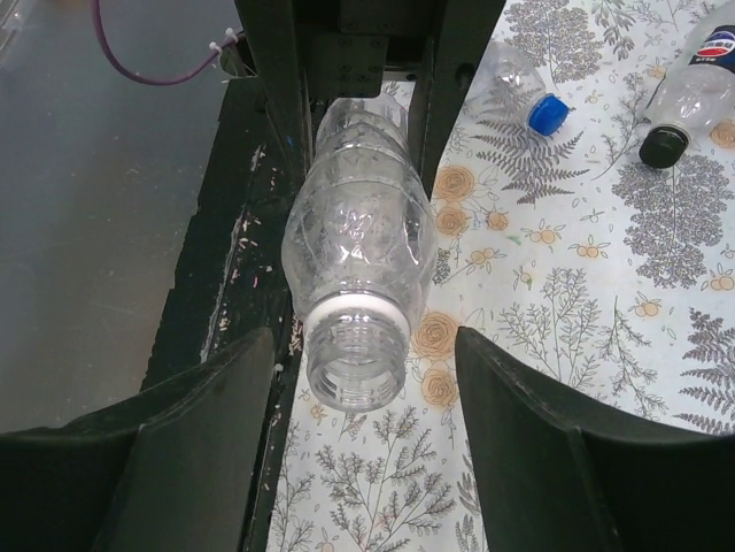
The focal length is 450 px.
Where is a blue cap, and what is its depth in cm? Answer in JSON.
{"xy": [549, 114], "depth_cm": 37.6}
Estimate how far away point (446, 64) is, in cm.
17.8
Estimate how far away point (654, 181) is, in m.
0.380
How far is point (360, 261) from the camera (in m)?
0.141
